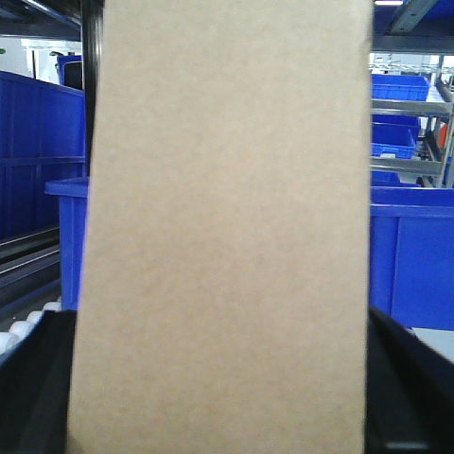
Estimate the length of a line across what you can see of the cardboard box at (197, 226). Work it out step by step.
True size ≈ 4.8 cm
Opposite edges: (87, 225), (368, 229)
Size in pixels = √((368 − 87)² + (229 − 225)²) = 281 px
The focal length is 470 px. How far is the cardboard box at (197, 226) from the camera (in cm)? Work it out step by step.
Depth = focal length × true size ÷ size in pixels = 470 × 4.8 ÷ 281 = 8.0 cm
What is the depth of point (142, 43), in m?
0.08
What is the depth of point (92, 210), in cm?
8.3
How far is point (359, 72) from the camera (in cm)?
8.0
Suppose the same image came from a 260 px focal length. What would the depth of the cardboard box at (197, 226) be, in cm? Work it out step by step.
Depth = focal length × true size ÷ size in pixels = 260 × 4.8 ÷ 281 = 4.4 cm
